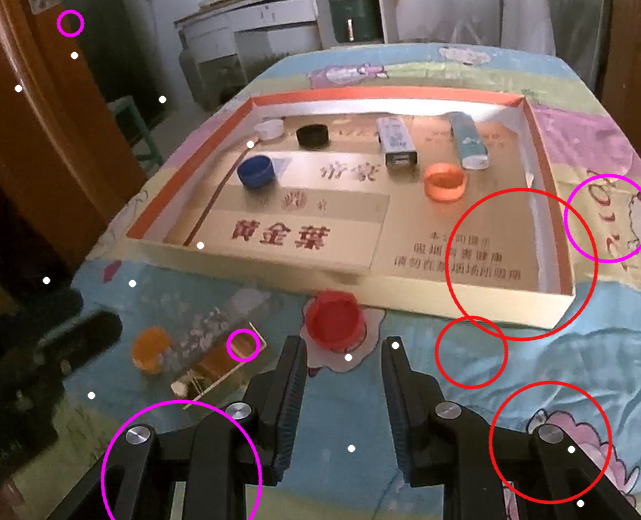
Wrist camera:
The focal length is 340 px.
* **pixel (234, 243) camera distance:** 24.4 centimetres
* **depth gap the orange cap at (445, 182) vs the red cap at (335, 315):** 4.1 centimetres
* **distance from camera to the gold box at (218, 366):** 16.7 centimetres
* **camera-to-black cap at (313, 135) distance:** 29.1 centimetres
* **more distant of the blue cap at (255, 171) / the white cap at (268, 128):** The white cap
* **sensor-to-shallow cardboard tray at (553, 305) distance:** 13.3 centimetres
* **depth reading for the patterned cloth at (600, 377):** 12.3 centimetres
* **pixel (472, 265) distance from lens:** 18.6 centimetres
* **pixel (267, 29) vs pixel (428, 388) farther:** Pixel (267, 29)
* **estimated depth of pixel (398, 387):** 8.7 centimetres
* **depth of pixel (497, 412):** 13.1 centimetres
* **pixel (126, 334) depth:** 21.3 centimetres
